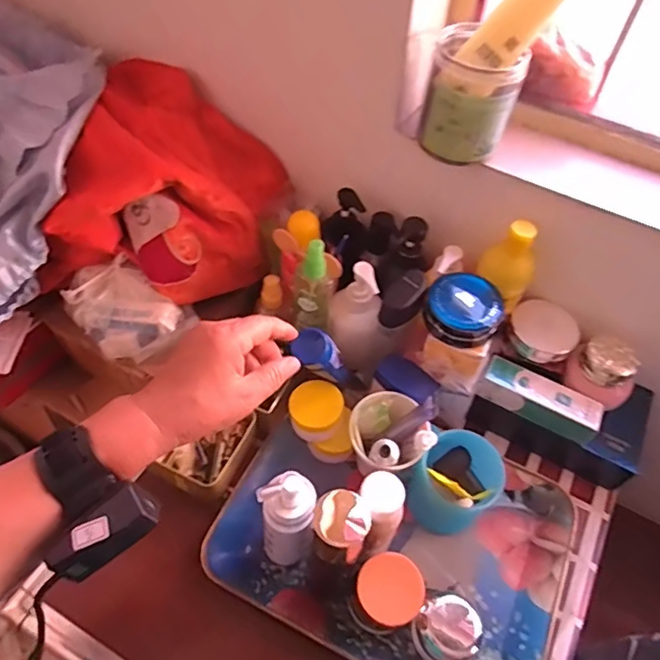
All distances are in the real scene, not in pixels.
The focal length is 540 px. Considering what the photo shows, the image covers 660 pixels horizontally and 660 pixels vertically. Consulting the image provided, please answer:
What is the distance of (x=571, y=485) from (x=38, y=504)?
0.53 m

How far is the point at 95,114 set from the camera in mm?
573

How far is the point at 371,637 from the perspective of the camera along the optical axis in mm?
506

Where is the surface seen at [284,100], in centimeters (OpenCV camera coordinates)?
(-8.2, -41.1, 97.7)

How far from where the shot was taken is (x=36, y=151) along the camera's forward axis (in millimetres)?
552

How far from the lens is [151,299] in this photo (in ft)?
2.03

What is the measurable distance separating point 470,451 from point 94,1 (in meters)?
0.70

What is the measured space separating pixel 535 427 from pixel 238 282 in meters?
0.39

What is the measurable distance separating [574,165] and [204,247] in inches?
15.74

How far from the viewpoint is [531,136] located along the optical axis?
0.57m

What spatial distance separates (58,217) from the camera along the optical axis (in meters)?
0.57

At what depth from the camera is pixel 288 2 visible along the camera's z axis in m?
0.85

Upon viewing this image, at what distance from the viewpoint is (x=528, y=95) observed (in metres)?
0.55

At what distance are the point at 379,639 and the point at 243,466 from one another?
0.713ft

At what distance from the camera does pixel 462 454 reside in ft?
1.80

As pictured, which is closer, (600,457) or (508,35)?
(508,35)

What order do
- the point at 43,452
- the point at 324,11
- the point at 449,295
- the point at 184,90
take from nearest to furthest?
the point at 43,452 → the point at 449,295 → the point at 184,90 → the point at 324,11

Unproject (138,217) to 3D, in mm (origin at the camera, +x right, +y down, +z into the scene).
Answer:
(-205, -121, 583)

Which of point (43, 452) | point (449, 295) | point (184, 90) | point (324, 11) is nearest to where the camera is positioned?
point (43, 452)

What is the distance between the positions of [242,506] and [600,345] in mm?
409

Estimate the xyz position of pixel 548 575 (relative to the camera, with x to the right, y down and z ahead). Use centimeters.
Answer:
(21.7, 24.4, 54.0)

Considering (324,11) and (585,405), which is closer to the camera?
(585,405)

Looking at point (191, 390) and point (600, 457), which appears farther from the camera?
point (600, 457)
